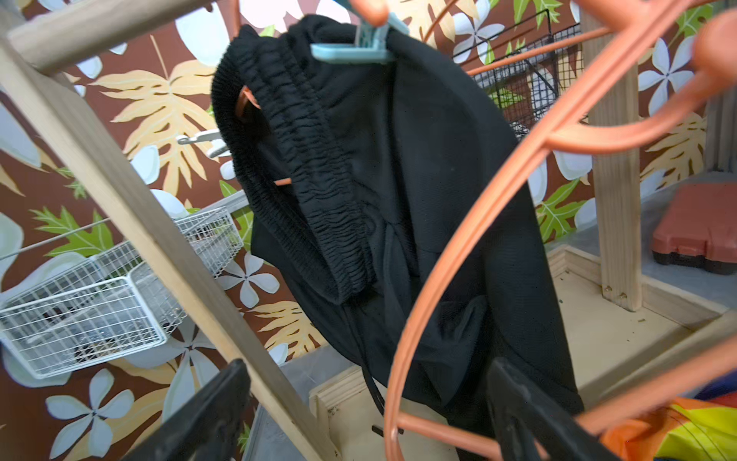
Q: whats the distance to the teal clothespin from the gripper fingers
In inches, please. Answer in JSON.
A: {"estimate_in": 5.2}
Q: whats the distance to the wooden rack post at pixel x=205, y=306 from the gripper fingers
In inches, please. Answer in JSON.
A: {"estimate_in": 8.7}
